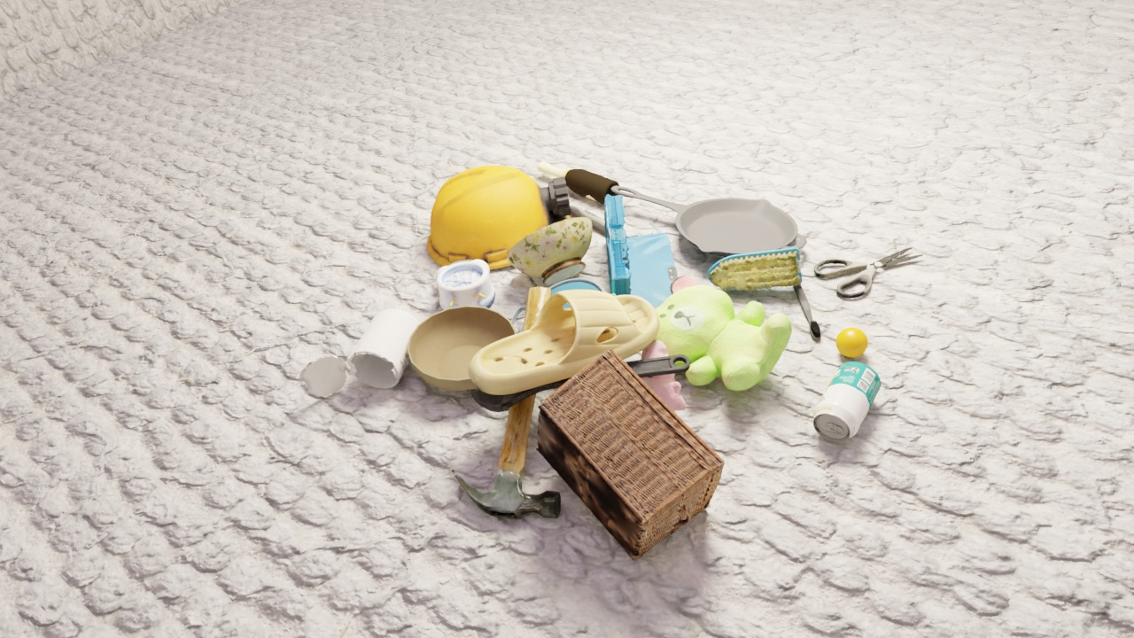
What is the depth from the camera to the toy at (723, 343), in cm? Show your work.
Opposite edges: (657, 335), (790, 335)
Physical size across the view ≈ 17.8 cm
Size in the image = 790 - 657 = 133 px
Focal length ≈ 810 px
Distance = focal length * physical size / size in the image = 810 * 17.8 / 133 = 108.4 cm
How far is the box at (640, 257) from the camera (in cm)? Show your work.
Opposite edges: (608, 194), (658, 306)
Physical size across the view ≈ 18.8 cm
Size in the image = sqrt((658 - 608)^2 + (306 - 194)^2) = 123 px
Distance = focal length * physical size / size in the image = 810 * 18.8 / 123 = 123.8 cm
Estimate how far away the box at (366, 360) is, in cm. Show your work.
Opposite edges: (315, 396), (420, 320)
Physical size across the view ≈ 18.4 cm
Size in the image = sqrt((420 - 315)^2 + (396 - 320)^2) = 130 px
Distance = focal length * physical size / size in the image = 810 * 18.4 / 130 = 114.6 cm
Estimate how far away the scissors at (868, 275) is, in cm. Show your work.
Opposite edges: (813, 272), (919, 257)
Physical size across the view ≈ 15.9 cm
Size in the image = sqrt((919 - 813)^2 + (272 - 257)^2) = 107 px
Distance = focal length * physical size / size in the image = 810 * 15.9 / 107 = 120.4 cm
